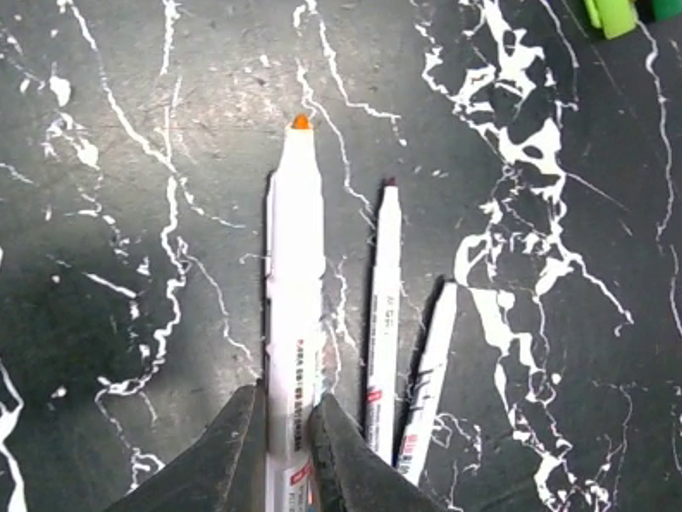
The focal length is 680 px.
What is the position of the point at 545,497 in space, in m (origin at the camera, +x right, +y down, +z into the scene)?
(0.089, 0.105, 0.292)

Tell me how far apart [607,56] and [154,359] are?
0.215m

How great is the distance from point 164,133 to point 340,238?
0.073 m

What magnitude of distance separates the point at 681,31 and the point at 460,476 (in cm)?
20.6

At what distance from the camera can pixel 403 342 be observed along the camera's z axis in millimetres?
265

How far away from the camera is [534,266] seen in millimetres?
282

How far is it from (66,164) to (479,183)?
0.153m

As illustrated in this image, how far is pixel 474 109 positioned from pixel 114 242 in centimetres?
14.4

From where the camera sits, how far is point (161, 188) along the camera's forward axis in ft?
0.762

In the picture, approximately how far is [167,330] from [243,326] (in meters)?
0.027

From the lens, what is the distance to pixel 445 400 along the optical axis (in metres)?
0.273

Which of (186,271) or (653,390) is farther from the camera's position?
(653,390)

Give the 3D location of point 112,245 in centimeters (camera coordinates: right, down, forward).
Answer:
(-7.8, -0.4, 22.8)

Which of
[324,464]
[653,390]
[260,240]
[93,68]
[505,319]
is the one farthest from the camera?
[653,390]

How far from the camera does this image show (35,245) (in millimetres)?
220

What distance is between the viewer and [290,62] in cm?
24.4

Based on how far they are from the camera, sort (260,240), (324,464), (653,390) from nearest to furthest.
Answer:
(324,464) < (260,240) < (653,390)

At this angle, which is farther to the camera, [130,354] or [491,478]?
[491,478]

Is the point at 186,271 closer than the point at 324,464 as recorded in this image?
No

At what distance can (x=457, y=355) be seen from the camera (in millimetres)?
273

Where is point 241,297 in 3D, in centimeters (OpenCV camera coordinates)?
(-3.6, 1.5, 24.3)

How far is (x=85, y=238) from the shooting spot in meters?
0.225

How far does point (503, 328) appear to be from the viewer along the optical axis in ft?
0.916
